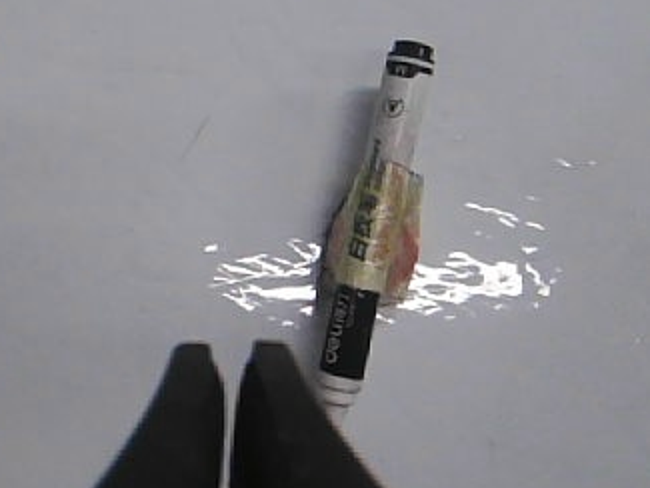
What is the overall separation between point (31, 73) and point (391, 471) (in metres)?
0.176

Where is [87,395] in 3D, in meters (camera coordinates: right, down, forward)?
(-0.076, 0.048, 0.318)

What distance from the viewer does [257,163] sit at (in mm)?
327

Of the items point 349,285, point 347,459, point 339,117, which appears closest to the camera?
point 347,459

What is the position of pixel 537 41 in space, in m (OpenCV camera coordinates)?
(0.073, -0.070, 0.343)

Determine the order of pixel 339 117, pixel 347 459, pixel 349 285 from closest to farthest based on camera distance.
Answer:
pixel 347 459 → pixel 349 285 → pixel 339 117

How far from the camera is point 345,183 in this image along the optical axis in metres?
0.333

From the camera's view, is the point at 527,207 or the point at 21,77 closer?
the point at 21,77

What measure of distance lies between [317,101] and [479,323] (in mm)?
92

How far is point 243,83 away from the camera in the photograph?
12.83 inches

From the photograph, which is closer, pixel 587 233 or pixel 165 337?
pixel 165 337

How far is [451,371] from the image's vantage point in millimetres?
340

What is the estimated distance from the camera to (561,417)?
0.347 meters

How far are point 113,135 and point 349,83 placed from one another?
0.081 meters

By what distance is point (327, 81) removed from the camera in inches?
13.03

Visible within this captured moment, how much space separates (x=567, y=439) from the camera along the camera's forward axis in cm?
34.8

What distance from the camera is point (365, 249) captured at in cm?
30.9

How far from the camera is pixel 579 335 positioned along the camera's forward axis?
348 millimetres

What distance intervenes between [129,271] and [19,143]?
0.181 feet

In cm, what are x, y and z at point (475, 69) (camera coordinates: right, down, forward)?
(5.1, -6.0, 34.0)

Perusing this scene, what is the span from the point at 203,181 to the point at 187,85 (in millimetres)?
33

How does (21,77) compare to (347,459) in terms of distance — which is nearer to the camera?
(347,459)

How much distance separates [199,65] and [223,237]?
0.058 m
